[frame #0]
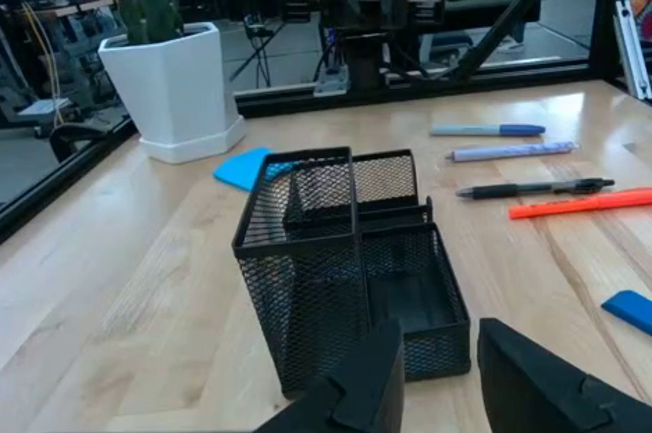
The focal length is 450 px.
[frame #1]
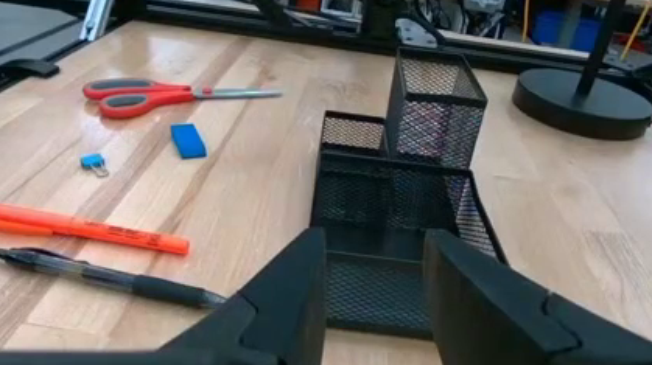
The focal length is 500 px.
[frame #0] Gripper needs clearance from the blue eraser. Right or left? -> Left.
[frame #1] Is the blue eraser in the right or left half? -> Left.
